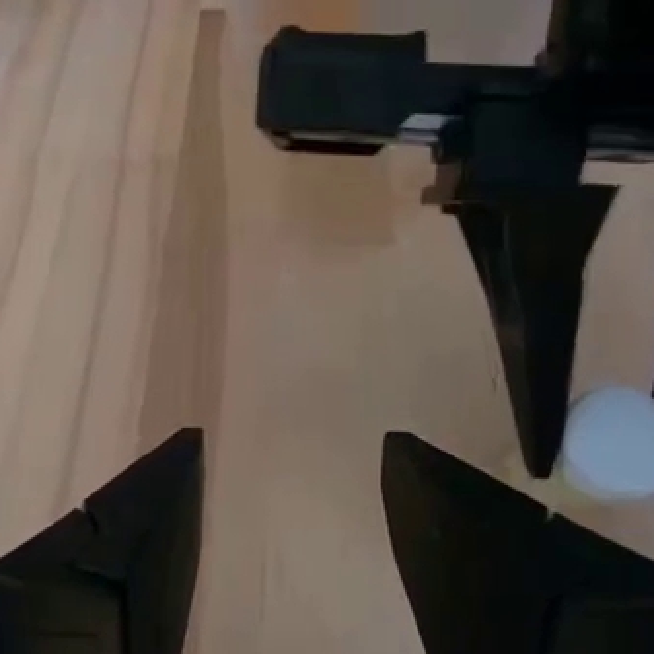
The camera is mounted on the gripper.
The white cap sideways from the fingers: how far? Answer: 7.7 centimeters to the right.
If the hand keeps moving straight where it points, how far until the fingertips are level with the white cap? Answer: About 3.3 centimeters.
